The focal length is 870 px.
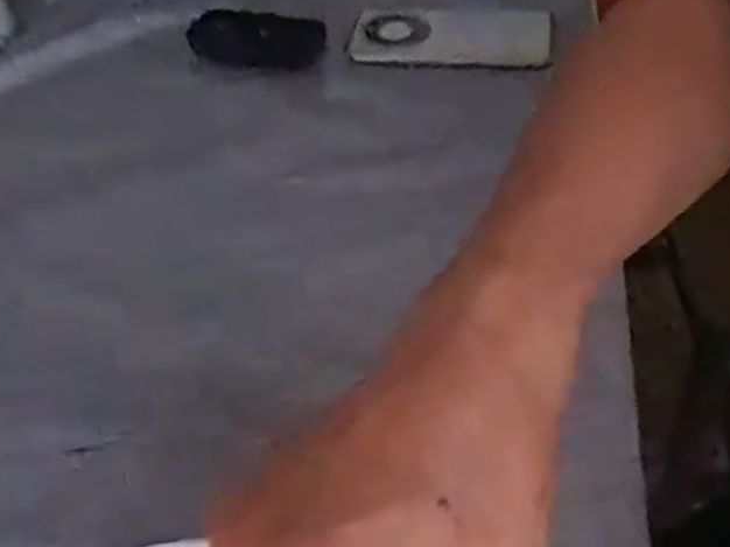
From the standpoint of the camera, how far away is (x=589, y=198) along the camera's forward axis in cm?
26.3

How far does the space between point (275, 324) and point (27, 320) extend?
157 millimetres

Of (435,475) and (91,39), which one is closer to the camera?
(435,475)

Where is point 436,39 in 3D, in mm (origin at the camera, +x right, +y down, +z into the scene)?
(59, -192, 713)

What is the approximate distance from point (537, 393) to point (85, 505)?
31.6 centimetres

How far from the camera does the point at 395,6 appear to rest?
2.461 ft

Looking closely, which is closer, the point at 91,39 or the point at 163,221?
the point at 163,221

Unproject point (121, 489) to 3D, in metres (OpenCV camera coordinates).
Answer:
(-0.124, 0.110, 0.451)

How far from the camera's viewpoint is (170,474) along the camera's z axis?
452mm

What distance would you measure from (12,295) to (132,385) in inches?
5.01

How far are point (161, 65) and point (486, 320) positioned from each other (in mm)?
531

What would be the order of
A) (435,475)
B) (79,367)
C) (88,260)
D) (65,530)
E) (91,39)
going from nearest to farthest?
(435,475) < (65,530) < (79,367) < (88,260) < (91,39)

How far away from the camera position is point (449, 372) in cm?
21.0

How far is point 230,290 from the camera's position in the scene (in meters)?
0.537

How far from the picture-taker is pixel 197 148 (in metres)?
0.617

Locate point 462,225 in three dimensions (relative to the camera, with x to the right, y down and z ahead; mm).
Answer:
(64, -31, 570)

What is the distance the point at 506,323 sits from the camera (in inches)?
8.65

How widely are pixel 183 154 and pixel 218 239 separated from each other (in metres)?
0.087

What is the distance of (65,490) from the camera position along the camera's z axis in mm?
454

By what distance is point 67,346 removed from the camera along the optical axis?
0.523m

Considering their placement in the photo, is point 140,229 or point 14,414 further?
point 140,229

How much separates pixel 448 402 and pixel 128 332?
358mm

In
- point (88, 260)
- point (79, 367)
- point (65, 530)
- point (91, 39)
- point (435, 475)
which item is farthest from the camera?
point (91, 39)
